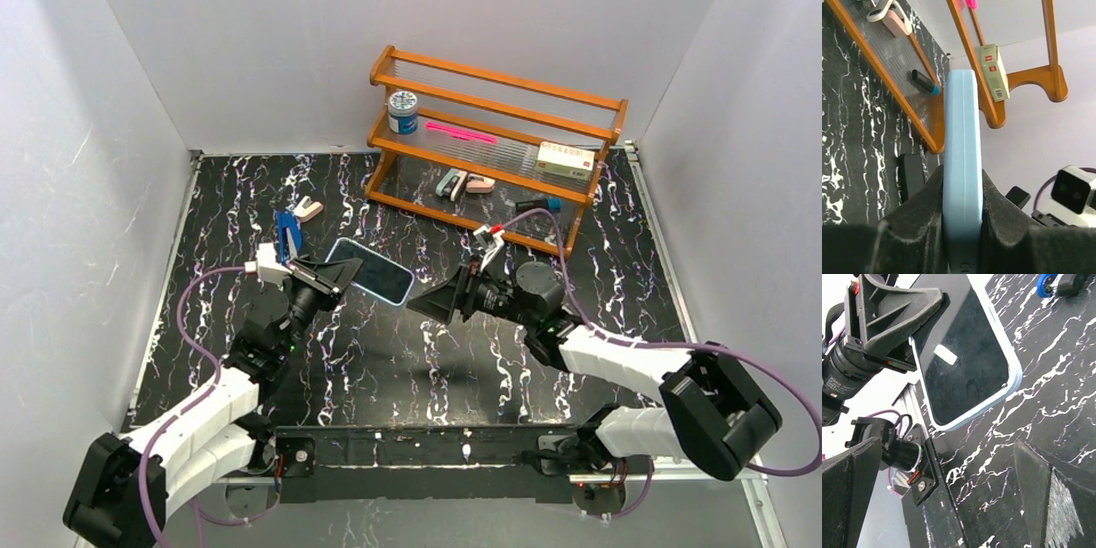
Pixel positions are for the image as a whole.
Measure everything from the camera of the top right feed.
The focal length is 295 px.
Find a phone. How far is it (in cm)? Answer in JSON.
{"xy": [963, 150], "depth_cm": 10.0}
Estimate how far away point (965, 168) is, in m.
0.10
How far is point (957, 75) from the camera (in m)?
0.12
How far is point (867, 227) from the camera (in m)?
0.04
